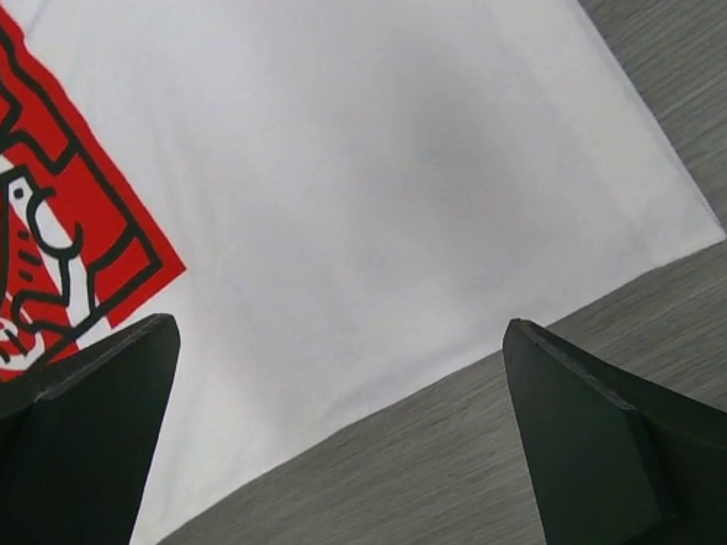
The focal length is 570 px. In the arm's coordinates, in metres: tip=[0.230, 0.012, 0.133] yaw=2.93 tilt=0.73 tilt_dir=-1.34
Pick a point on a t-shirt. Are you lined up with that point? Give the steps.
T-shirt: at (350, 144)
Spot straight below the gripper: (435, 249)
Error right in the image ~ -0.041 m
Error up in the image ~ 0.046 m
Image right, in the arm's axes = (cos(yaw), sin(yaw)) = (cos(2.93), sin(2.93)) = (-0.978, 0.210)
Image up, in the arm's axes = (-sin(yaw), cos(yaw)) = (-0.210, -0.978)
Move = error right * image right + error up * image up = -0.041 * (-0.978, 0.210) + 0.046 * (-0.210, -0.978) = (0.030, -0.054) m
Goal = tip + move = (0.230, 0.012) + (0.030, -0.054) = (0.260, -0.042) m
Distance to move = sqrt(0.030**2 + (-0.054)**2) = 0.062 m
Lined up (within 0.02 m)? 0.062 >= 0.02, so no
